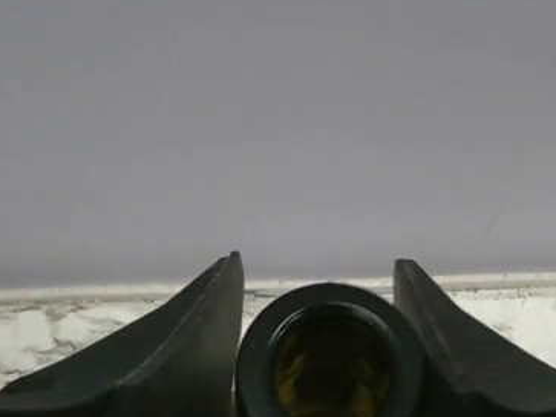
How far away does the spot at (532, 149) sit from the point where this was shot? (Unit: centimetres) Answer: 31.3 cm.
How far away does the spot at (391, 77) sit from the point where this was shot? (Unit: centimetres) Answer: 26.6 cm.
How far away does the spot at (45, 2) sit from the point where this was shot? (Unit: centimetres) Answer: 23.2 cm.
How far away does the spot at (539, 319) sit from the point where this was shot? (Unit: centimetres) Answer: 40.5 cm.
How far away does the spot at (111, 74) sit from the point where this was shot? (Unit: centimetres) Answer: 26.4 cm.
